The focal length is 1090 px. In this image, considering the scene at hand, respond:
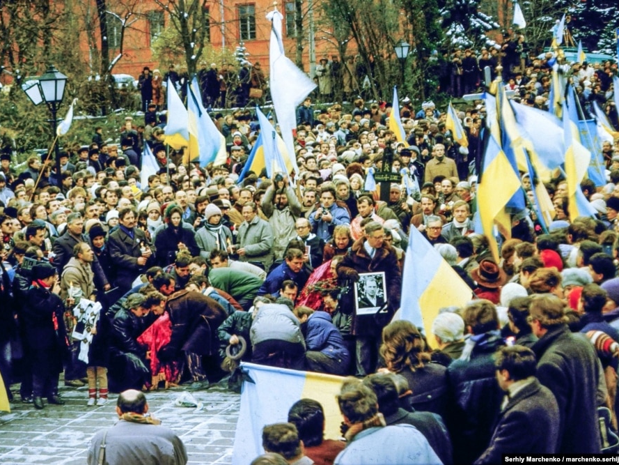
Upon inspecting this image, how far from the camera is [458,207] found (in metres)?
12.3

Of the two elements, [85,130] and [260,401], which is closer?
[260,401]

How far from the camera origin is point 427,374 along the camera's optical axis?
6.60m

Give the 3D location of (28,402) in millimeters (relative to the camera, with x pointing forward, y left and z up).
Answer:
(11545, 2972, -1800)

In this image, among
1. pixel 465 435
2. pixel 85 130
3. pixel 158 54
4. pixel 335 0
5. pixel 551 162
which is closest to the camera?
pixel 465 435

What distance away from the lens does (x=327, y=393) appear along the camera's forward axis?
23.8 ft

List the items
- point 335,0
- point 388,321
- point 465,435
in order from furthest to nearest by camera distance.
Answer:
1. point 335,0
2. point 388,321
3. point 465,435

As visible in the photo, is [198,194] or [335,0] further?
[335,0]

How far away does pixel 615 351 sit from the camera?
7.16m

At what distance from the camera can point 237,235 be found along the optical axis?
44.3ft

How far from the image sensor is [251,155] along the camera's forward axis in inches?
677

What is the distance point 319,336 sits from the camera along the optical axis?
10101mm

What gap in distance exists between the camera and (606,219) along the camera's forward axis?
12.5 metres

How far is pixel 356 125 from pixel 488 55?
673cm

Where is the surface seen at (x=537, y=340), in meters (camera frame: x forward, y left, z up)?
(6.61, -1.38, -0.66)

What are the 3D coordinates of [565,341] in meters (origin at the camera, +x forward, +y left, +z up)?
(6.51, -1.53, -0.65)

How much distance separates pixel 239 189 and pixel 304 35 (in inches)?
1090

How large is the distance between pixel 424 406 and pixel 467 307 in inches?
26.2

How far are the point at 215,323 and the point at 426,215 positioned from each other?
126 inches

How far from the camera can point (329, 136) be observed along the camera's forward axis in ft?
76.5

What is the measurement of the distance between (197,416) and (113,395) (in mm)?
1444

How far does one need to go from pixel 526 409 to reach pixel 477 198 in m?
5.48

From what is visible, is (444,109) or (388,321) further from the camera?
(444,109)
